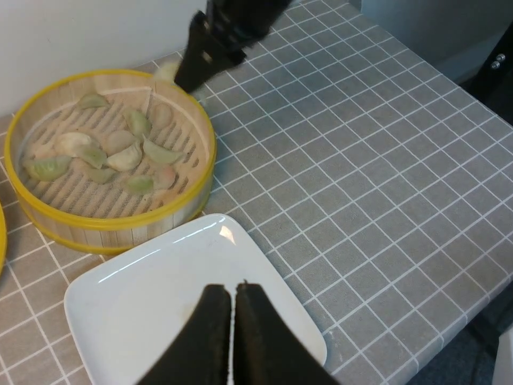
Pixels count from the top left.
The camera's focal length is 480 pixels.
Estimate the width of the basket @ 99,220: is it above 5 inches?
Yes
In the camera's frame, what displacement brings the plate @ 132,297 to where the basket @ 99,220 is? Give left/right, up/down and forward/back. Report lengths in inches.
Left 1.3 inches, up 3.5 inches, back 0.9 inches
